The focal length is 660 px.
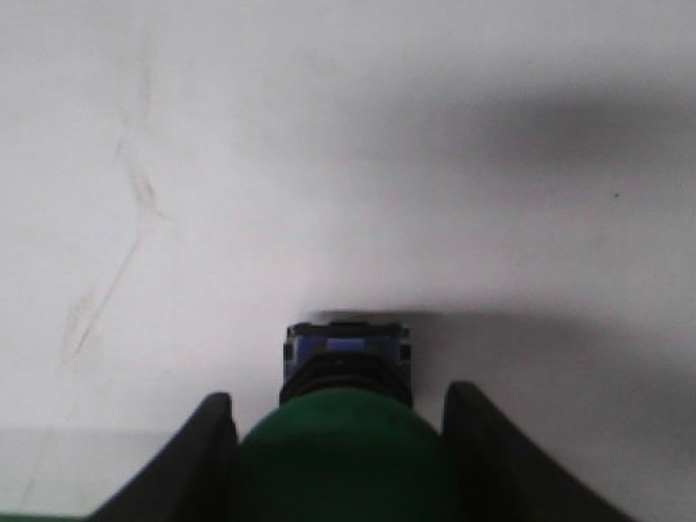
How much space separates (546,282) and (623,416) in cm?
4.1

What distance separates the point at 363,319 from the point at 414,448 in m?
0.08

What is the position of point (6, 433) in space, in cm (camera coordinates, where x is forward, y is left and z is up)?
(17.9, 9.2, -4.7)

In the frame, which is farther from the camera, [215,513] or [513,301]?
[513,301]

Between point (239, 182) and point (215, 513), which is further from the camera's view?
point (239, 182)

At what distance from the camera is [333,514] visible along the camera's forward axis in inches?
3.85

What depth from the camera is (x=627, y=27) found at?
0.562 ft

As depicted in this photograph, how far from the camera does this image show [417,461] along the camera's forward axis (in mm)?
100

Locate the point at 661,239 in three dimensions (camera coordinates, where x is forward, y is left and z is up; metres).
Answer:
(0.175, -0.081, 0.006)

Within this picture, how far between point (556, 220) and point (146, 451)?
12.5cm

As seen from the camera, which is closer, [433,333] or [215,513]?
[215,513]

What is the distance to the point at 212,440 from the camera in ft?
0.31

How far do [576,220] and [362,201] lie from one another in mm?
56

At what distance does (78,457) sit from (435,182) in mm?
121

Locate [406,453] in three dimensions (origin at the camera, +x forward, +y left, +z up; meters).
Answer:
(0.100, -0.009, -0.029)

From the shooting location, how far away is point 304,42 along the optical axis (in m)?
0.17

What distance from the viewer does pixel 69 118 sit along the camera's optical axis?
6.93 inches

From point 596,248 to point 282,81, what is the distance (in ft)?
0.30

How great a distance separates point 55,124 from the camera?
176mm

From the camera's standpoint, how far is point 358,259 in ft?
0.58

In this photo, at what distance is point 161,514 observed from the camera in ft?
0.25
